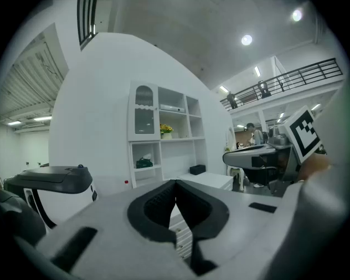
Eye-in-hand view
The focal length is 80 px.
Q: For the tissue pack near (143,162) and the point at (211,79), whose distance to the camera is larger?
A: The point at (211,79) is further.
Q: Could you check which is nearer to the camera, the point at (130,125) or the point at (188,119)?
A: Pretty sure it's the point at (130,125).
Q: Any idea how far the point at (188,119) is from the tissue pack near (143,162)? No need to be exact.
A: The distance is about 73 centimetres.
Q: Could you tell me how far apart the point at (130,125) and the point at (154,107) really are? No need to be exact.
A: Straight line: 30 centimetres.
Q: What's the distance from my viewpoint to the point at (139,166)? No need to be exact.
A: The depth is 72 centimetres.
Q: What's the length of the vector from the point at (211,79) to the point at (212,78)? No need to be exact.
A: That's roughly 4 centimetres.
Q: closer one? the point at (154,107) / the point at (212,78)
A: Closer: the point at (154,107)
